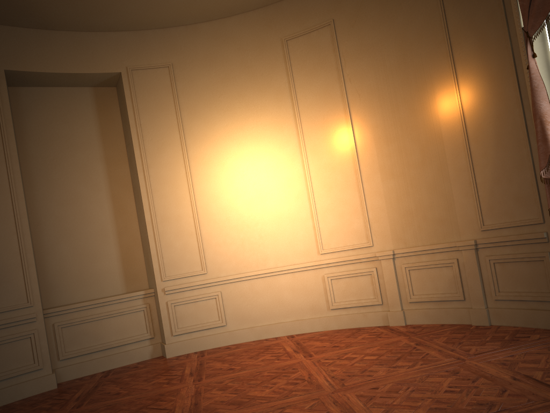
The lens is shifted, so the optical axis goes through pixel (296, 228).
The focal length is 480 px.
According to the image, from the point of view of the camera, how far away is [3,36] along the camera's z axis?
18.3 feet

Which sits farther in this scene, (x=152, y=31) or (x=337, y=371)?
(x=152, y=31)

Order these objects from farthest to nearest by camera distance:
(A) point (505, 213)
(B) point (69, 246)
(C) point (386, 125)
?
1. (B) point (69, 246)
2. (C) point (386, 125)
3. (A) point (505, 213)

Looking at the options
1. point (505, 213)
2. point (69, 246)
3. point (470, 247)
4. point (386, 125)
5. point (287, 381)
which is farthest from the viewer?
point (69, 246)

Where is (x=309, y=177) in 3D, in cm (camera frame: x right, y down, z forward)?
(16, -65, 607)

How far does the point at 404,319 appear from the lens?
5563mm

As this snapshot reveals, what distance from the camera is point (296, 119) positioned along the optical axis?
20.0ft

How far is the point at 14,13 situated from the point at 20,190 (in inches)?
78.6

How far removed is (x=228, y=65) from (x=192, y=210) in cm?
197

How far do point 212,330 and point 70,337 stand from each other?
5.62 feet

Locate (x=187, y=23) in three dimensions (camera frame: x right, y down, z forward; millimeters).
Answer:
(-1456, -2709, 6314)

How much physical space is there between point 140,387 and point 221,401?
135cm

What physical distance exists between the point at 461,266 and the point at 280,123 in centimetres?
287

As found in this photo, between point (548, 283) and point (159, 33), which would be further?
point (159, 33)

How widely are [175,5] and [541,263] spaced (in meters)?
5.01

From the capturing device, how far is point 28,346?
5.32 metres

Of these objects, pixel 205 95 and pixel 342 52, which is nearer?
pixel 342 52

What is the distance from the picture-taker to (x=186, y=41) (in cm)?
633

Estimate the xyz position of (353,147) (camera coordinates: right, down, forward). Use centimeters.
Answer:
(68, -98, 580)

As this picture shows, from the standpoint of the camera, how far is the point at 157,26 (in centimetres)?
623

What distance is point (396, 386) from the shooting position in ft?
11.6

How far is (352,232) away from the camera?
5895 millimetres

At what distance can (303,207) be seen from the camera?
241 inches
